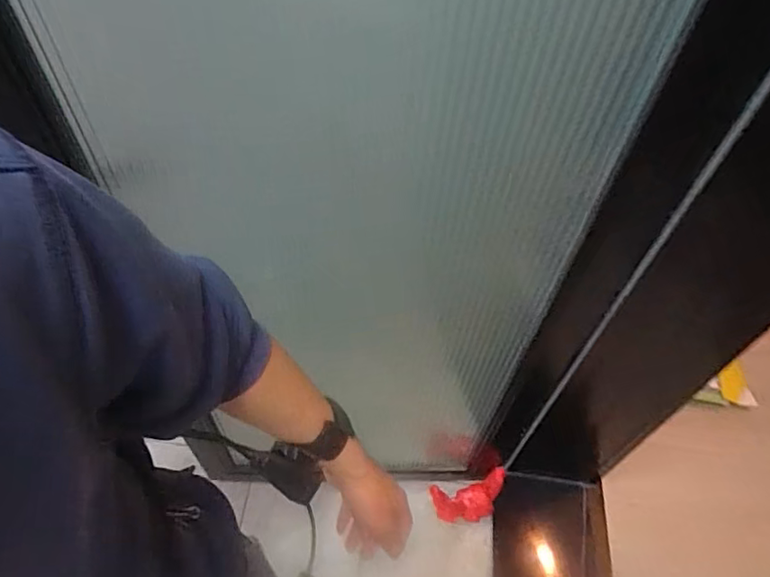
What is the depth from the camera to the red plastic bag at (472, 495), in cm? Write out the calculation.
Edges: (429, 497), (506, 476)
True size parallel to the image plane ≈ 19.6 cm
Apparent size = sqrt((506 - 429)^2 + (497 - 476)^2) = 80 px
Focal length ≈ 560 px
Distance = focal length * true size / apparent size = 560 * 19.6 / 80 = 137.2 cm
